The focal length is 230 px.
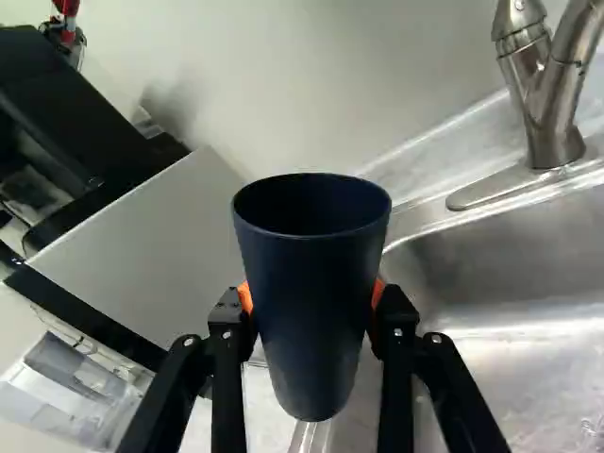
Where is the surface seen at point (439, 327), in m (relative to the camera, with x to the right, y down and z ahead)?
(0.236, 0.169, 0.411)

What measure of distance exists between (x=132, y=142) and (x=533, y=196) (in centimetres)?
61.9

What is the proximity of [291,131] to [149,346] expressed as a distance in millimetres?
448

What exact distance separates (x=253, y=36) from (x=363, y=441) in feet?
2.057

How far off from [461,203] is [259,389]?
41.0 cm

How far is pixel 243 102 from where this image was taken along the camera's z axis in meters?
0.467

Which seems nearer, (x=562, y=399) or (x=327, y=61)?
(x=562, y=399)

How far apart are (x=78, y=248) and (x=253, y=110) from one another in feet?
1.245

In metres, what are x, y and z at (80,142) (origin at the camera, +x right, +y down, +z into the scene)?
(-0.358, -0.143, 0.342)

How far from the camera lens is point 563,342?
0.308m

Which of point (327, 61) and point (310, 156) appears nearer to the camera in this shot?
point (327, 61)

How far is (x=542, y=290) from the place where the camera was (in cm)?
32.4

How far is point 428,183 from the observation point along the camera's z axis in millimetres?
423

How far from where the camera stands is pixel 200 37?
0.411 meters

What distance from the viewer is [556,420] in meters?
0.264

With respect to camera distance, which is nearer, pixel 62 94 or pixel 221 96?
pixel 62 94

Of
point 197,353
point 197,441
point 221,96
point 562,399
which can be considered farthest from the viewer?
point 221,96

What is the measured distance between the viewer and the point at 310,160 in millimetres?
506

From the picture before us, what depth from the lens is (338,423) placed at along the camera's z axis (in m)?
0.240

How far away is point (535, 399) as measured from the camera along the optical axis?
28.9cm

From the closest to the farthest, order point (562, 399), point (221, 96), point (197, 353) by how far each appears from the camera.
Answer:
point (197, 353)
point (562, 399)
point (221, 96)

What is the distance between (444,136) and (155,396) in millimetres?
461

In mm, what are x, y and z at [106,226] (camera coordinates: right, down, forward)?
(-286, -11, 312)
